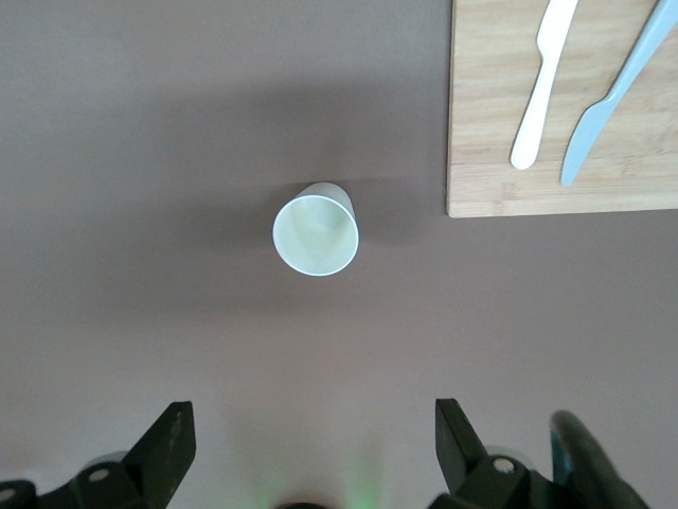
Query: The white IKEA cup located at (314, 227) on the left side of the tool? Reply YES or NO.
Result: YES.
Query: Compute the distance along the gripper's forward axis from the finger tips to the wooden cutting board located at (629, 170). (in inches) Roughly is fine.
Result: About 9 inches.
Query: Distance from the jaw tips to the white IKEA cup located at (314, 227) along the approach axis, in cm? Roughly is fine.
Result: About 29 centimetres.
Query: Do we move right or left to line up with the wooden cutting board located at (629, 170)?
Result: Right.
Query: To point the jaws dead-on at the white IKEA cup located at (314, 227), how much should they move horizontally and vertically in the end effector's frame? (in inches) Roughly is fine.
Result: 1 inch to the left; 2 inches up.
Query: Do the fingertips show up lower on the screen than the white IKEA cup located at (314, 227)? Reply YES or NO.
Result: YES.
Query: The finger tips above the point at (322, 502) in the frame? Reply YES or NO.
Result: YES.
